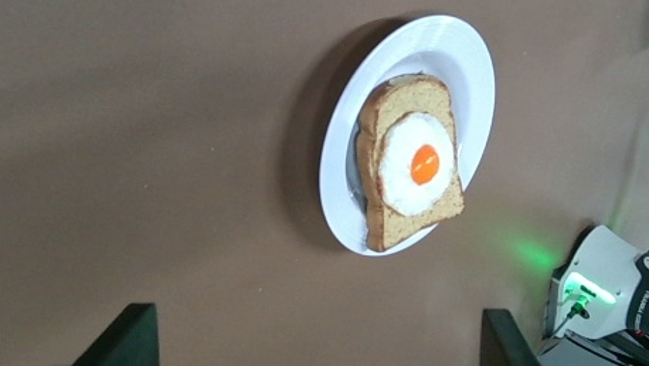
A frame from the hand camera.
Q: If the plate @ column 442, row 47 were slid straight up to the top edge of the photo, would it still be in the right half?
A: yes
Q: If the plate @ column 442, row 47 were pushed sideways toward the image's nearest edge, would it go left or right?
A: right
